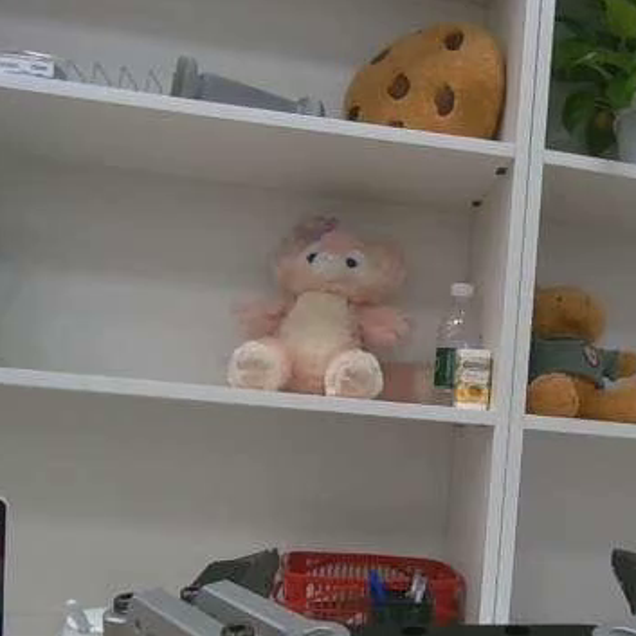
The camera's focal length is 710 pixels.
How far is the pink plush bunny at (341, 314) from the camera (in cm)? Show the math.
Actual size ≈ 19.3 cm
Endpoints: (275, 301), (407, 328)
Size in pixels = sqrt((407 - 275)^2 + (328 - 301)^2) = 135 px
Distance = focal length * actual size / size in pixels = 710 * 19.3 / 135 = 101.5 cm
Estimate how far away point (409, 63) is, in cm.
99.6
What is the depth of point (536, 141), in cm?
90.1
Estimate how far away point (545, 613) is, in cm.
112.6
